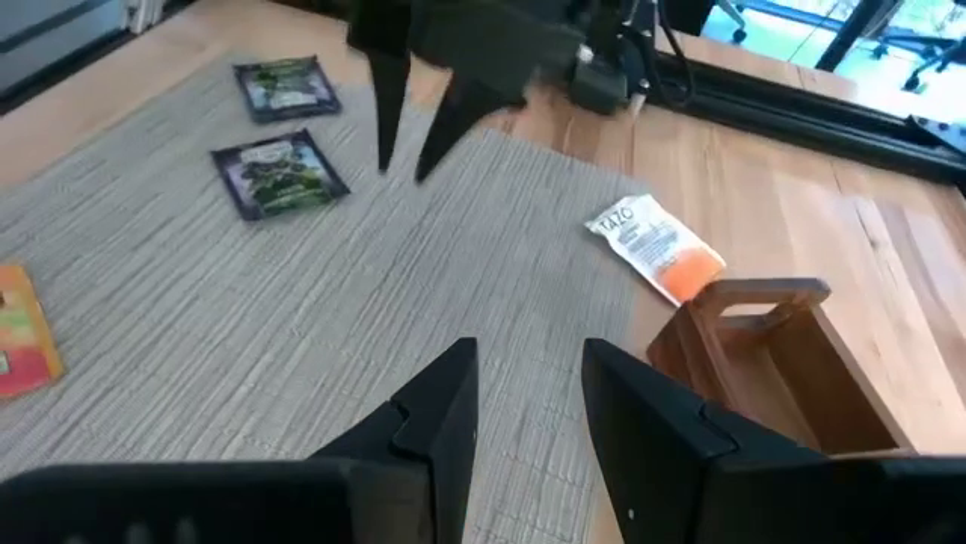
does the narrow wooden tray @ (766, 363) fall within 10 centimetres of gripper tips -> No.
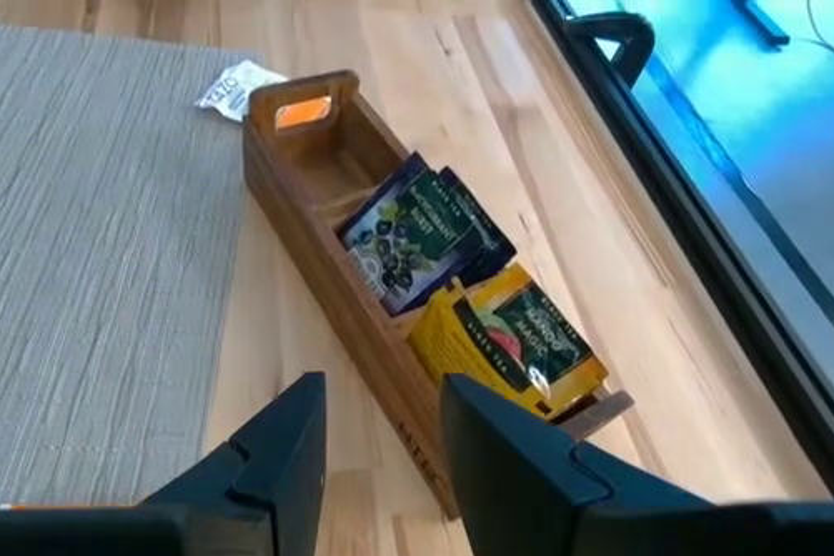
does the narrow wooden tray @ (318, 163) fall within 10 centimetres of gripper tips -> No.
